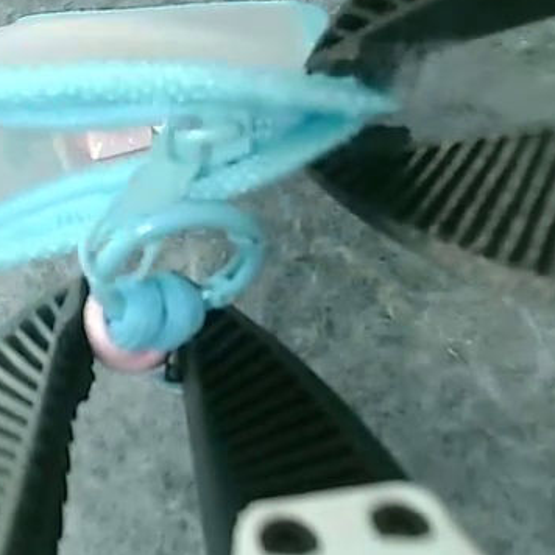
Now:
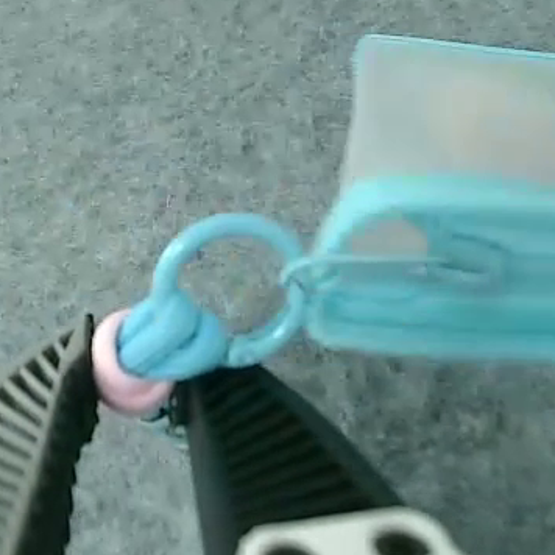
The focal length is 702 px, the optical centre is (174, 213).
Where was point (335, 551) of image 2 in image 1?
on the gripper
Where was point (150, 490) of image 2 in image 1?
hidden
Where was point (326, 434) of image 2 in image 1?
on the gripper
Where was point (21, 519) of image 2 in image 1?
on the gripper
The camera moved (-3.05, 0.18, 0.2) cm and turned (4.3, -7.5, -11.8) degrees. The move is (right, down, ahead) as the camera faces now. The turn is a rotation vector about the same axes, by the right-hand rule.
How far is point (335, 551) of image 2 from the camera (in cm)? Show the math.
Same point in image 1: it moves with the camera, so can't triangulate
Depth by eye ~ 7.2 cm
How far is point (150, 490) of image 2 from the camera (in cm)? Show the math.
Same point in image 1: hidden, so can't triangulate
Depth by eye ~ 23.5 cm
